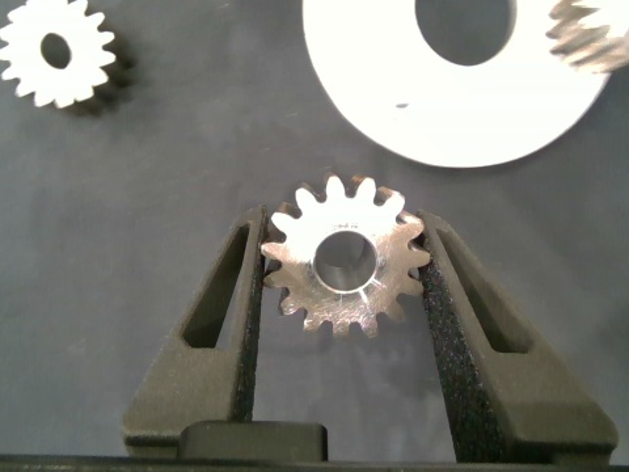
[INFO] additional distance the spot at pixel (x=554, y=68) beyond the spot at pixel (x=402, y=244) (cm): 8.1
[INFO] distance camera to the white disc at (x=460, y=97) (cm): 18.5
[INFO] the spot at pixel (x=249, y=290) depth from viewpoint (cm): 8.8
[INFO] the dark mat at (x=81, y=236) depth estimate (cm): 18.8
